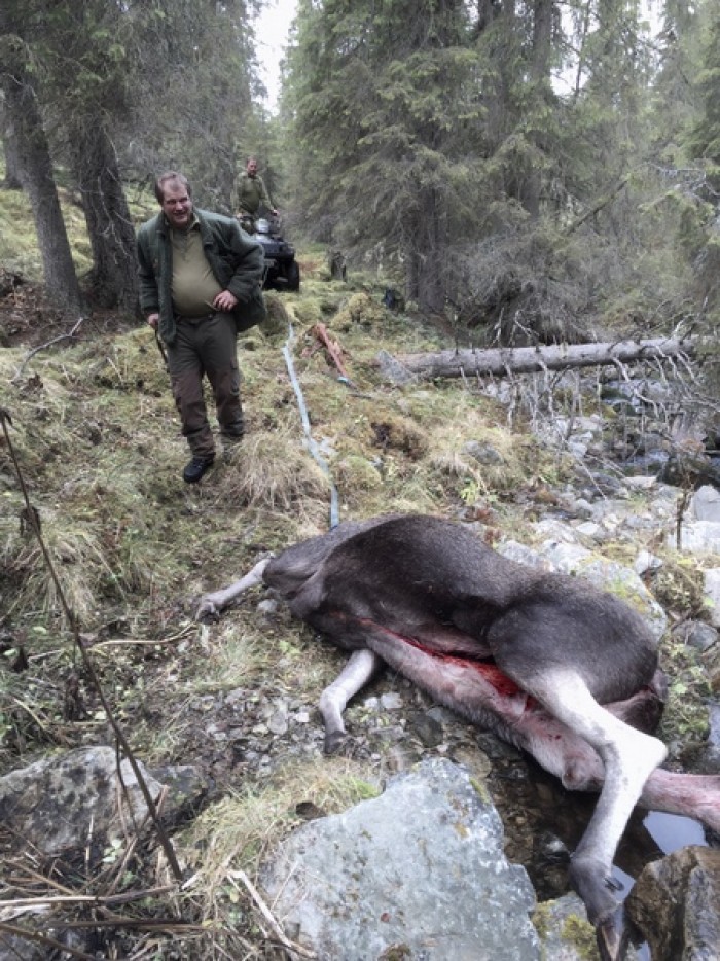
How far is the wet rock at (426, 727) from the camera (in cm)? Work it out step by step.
Edges: (414, 712), (441, 744)
Real span ≈ 21.0 cm
Span in pixels = √((441 - 414)² + (744 - 712)²) = 42 px
Focal length ≈ 600 px
Depth = focal length · real span / span in pixels = 600 · 21.0 / 42 = 300.0 cm
